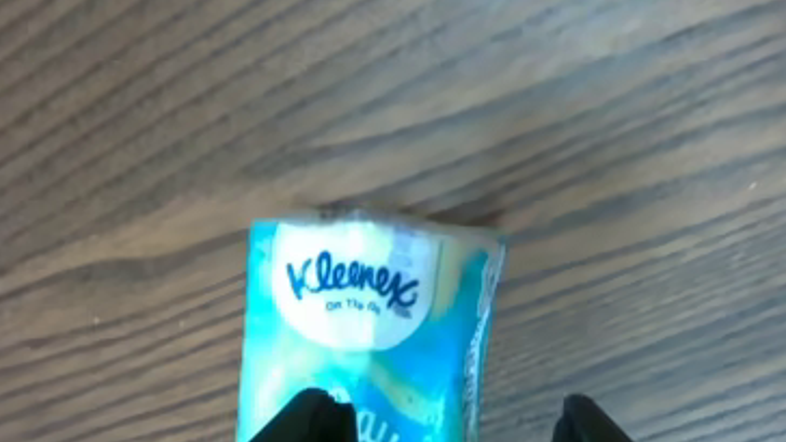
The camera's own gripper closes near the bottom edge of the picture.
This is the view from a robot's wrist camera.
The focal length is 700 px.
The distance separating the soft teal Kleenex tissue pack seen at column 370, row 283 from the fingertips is 4 cm.
